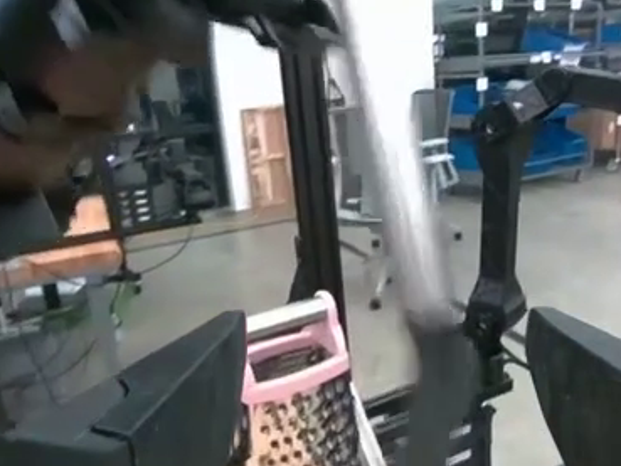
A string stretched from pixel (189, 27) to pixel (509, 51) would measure 222.9 inches.
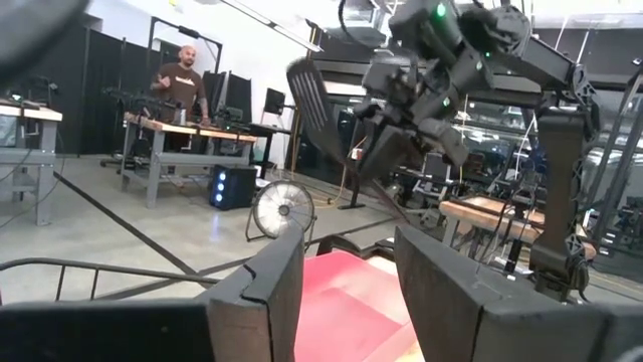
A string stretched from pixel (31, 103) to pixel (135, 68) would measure 82.2 inches.
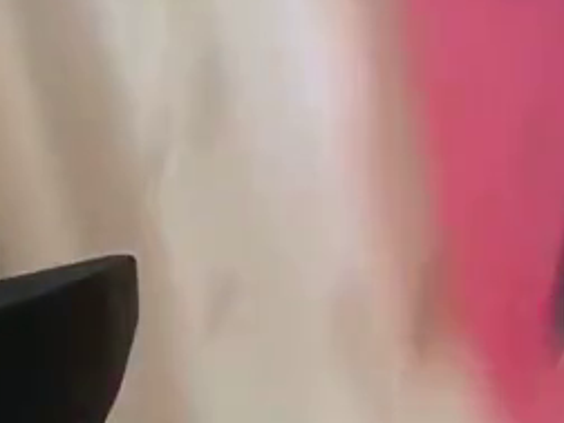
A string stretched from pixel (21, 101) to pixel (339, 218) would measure 5.8 inches.
